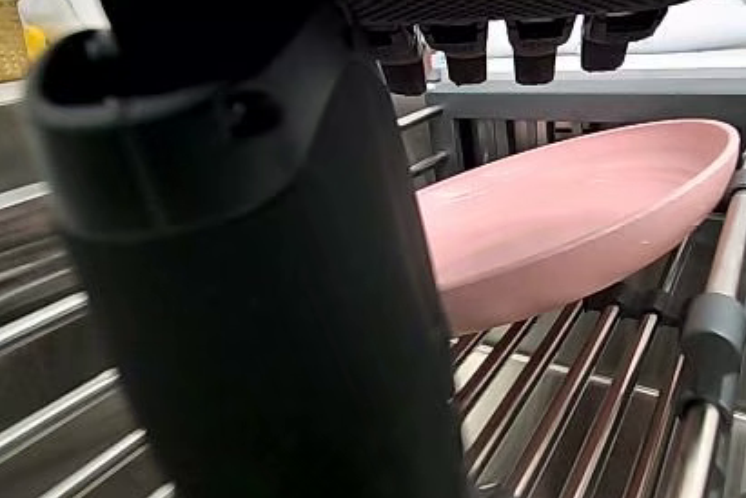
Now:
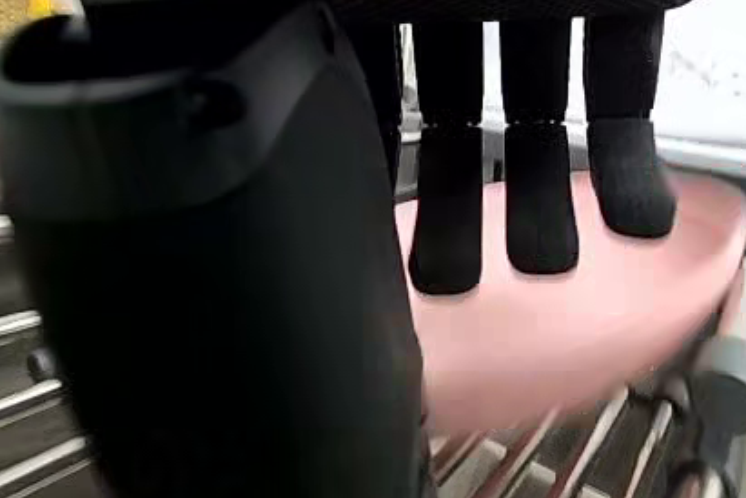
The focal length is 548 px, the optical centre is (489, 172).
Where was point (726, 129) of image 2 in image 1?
[719, 33]
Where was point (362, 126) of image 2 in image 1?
on the gripper
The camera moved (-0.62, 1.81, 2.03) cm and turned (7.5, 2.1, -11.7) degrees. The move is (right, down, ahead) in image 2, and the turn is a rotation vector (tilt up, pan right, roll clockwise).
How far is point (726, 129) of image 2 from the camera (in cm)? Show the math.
Match in image 1: (719, 33)
Lens distortion: small
Corrected for the turn = (719, 33) rotated by (-7.5, -2.1, 11.7) degrees = (707, 154)
Shift in y = 154 - 129 = 25 px
Pixels from centre = 154 - 172 = -18 px
Depth = (focal length * move down - pixels from centre * move ahead) / shift = (548 * 1.81 - (-18) * 2.03) / 25 = (991.88 - (-36.54)) / 25 = 1028.42 / 25 = 41.1 cm
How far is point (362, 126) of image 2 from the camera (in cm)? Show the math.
Match in image 1: it moves with the camera, so can't triangulate
Depth by eye ~ 6.4 cm
